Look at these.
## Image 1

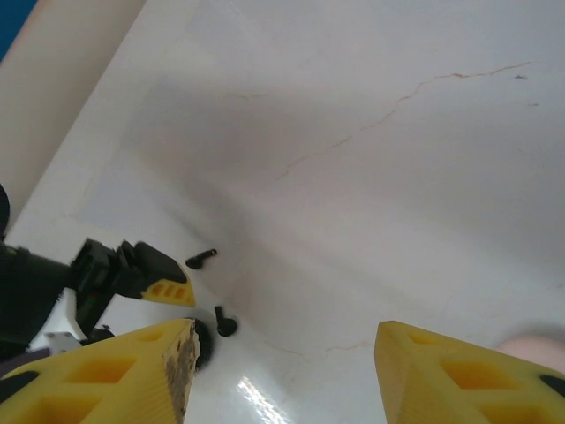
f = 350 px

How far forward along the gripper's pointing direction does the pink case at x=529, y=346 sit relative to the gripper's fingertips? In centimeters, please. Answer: 6.6 cm
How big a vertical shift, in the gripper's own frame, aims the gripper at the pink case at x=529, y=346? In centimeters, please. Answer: down: 7.5 cm
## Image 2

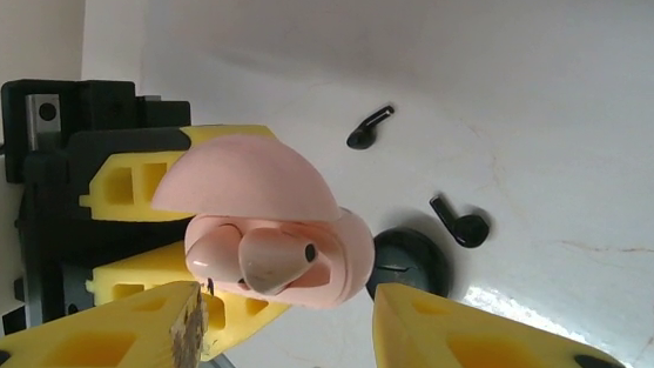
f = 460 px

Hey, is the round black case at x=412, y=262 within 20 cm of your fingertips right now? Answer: yes
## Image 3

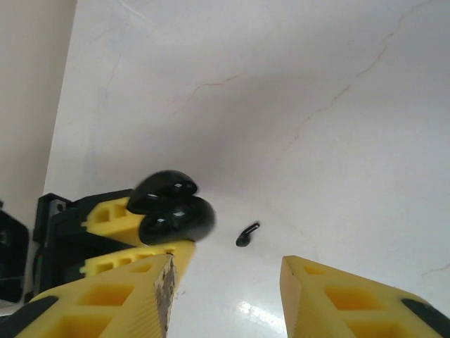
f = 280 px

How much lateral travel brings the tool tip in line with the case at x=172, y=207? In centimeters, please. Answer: left: 3.1 cm
